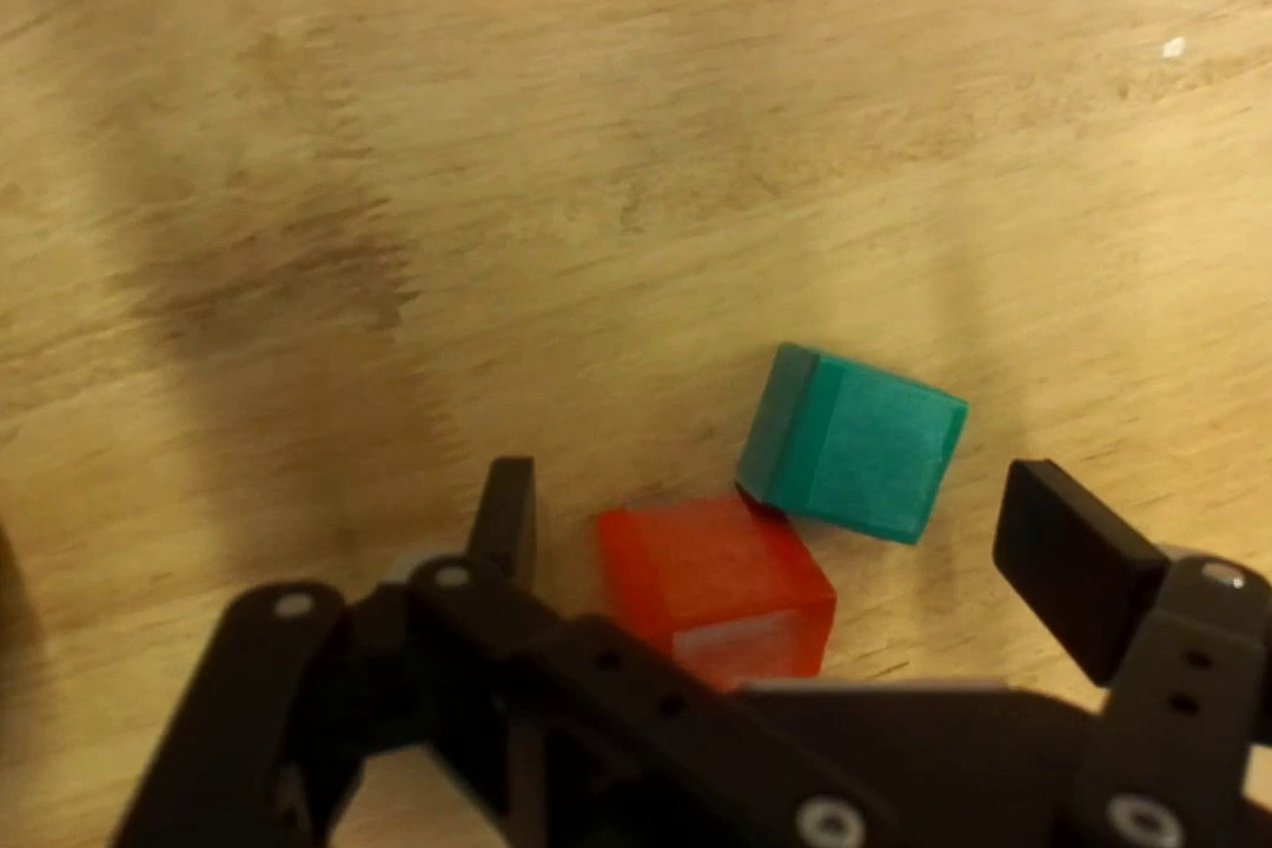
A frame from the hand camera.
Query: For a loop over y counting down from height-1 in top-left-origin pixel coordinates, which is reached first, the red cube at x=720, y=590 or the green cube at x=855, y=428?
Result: the red cube
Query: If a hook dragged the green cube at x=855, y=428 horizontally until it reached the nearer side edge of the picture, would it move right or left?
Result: right
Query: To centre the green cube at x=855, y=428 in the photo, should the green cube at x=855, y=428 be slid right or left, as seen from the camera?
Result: left
